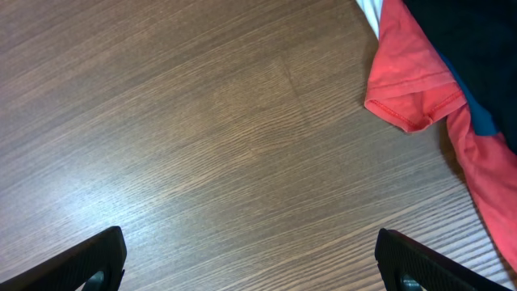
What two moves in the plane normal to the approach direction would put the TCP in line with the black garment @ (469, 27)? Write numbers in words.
Twenty-two centimetres to the right; seven centimetres up
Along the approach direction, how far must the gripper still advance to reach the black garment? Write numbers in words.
Twenty-three centimetres
